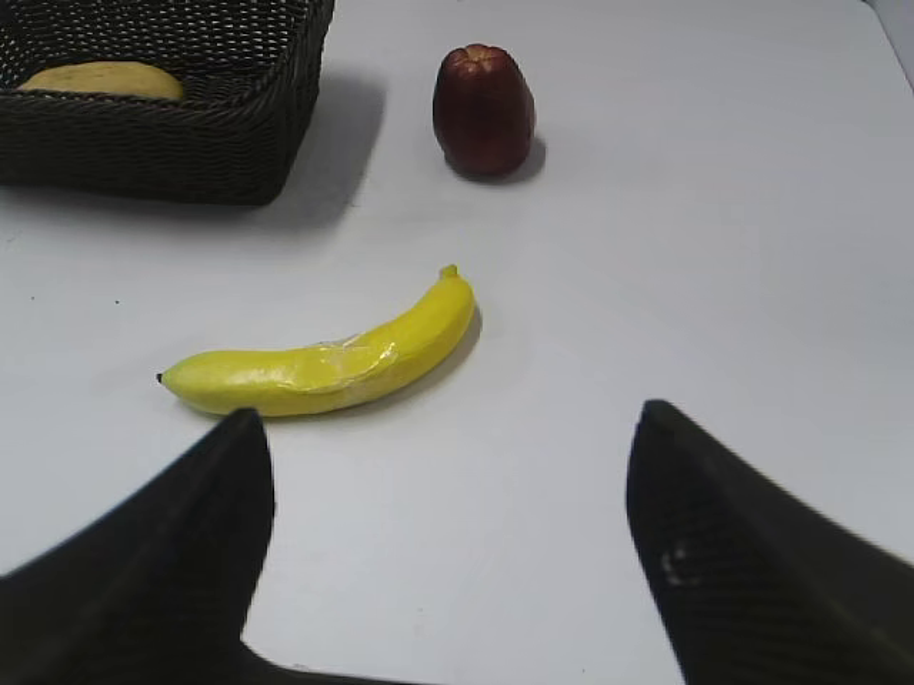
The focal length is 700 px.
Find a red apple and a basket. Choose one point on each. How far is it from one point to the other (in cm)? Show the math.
Red apple: at (484, 109), depth ≈ 45.1 cm
Basket: at (173, 143), depth ≈ 42.7 cm
Offset across the image ≈ 19.1 cm
Depth offset = 45.1 - 42.7 = 2.4 cm
Total distance = √(offset across the image² + depth offset²) = √(19.1² + 2.4²) = 19.3 cm
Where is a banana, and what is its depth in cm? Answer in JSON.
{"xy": [330, 358], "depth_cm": 36.5}
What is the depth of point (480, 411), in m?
0.377
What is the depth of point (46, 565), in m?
0.074
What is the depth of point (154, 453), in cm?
37.9
